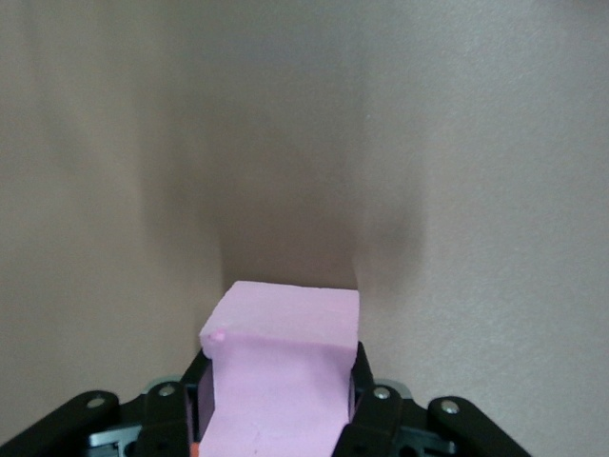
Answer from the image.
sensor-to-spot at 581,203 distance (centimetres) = 16
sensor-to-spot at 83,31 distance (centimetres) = 20
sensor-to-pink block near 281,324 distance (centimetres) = 14
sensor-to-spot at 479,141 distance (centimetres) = 16
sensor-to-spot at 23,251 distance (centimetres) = 22
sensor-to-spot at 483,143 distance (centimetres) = 16
